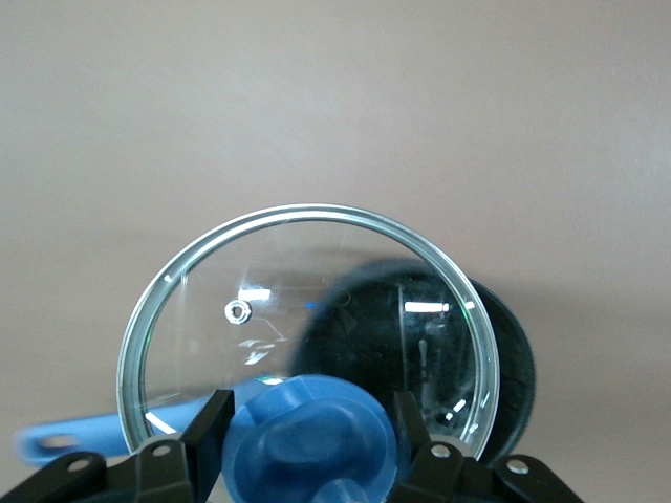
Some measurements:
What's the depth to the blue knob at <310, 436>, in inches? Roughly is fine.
5

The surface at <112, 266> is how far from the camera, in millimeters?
350

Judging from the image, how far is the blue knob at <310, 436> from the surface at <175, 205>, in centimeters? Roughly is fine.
26

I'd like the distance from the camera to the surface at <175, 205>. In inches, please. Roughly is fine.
13

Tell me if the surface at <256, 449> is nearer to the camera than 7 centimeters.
No

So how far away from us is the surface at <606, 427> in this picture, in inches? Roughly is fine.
15

